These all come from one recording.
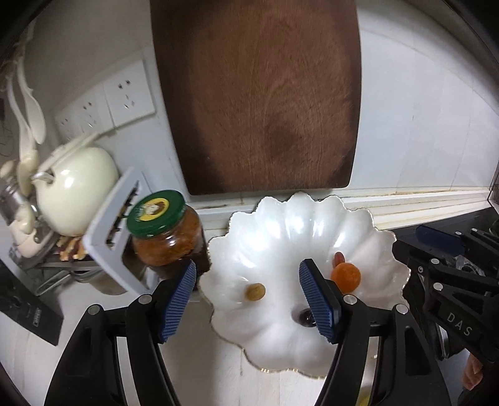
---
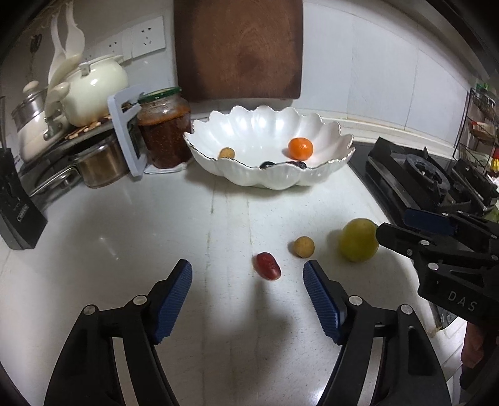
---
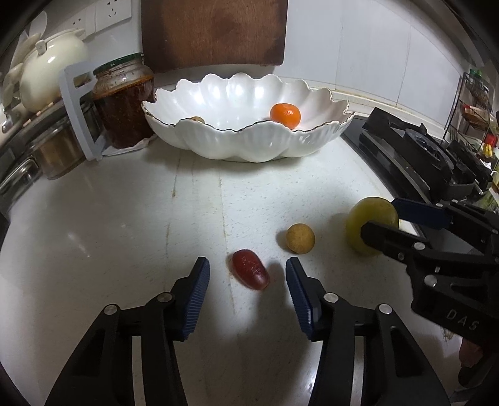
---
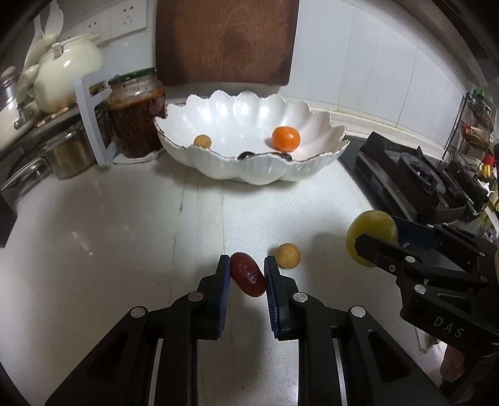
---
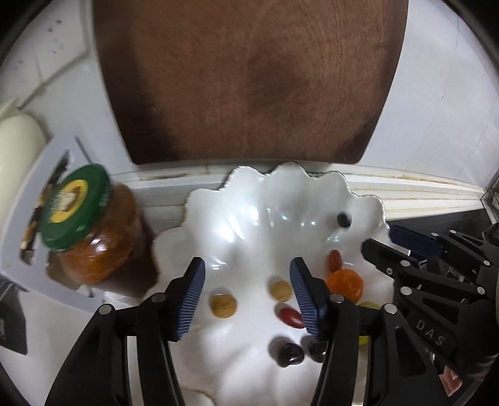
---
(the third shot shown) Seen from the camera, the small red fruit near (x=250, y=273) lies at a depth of 12.0 centimetres.
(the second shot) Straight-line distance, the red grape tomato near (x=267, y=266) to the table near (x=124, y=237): 19.5 centimetres.
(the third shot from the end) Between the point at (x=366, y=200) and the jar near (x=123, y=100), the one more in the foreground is the point at (x=366, y=200).
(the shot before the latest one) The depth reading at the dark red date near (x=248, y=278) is 11.1 centimetres.
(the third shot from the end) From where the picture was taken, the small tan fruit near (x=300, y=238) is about 13.3 centimetres away.
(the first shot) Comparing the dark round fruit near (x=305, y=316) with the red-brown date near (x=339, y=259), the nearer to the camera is the dark round fruit.
